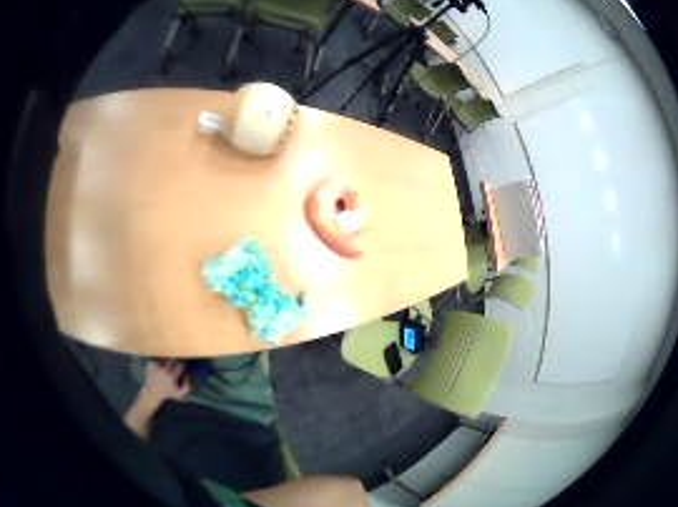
Query: How far away does pixel [184, 237] sit from the point where this was shot? A rough figure will do. Use a full sentence.
Result: In this image, the depth of pixel [184, 237] is roughly 23 cm.
Query: From the camera, how far is pixel [387, 156]? A rough figure will do. Tell me briefly.
Result: Judging by eye, pixel [387, 156] is 44 cm from the camera.
Query: Find the distance between pixel [202, 219] and the camera. A rough figure will do. Tell me briefly.
Result: The camera's distance to pixel [202, 219] comes out to 25 cm.
Query: Estimate depth: pixel [352, 304]. A rough figure will do. Tell me briefly.
Result: The picture puts pixel [352, 304] at a depth of 37 cm.
